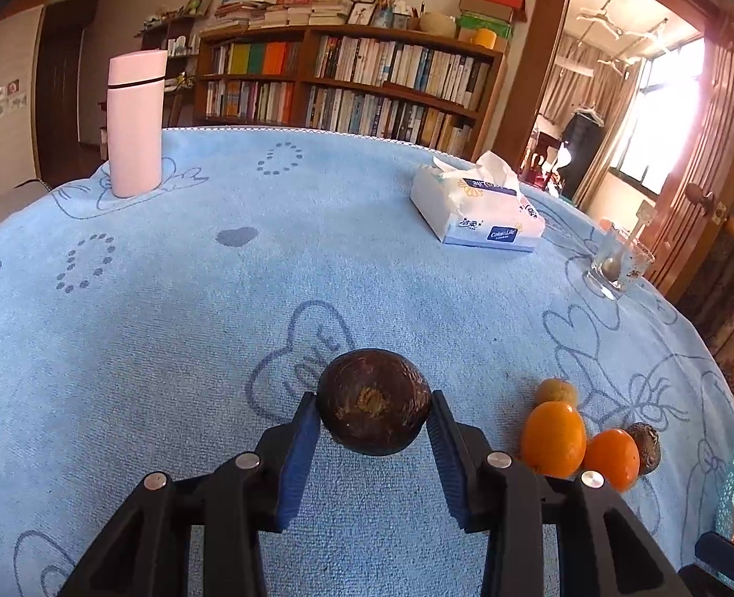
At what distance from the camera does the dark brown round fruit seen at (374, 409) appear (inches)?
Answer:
approx. 4 inches
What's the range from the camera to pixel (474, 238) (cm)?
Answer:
approx. 28 centimeters
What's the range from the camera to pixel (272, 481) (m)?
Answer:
approx. 0.07 meters
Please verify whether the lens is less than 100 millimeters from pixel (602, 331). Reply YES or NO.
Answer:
NO
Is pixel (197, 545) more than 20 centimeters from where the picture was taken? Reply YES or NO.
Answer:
NO
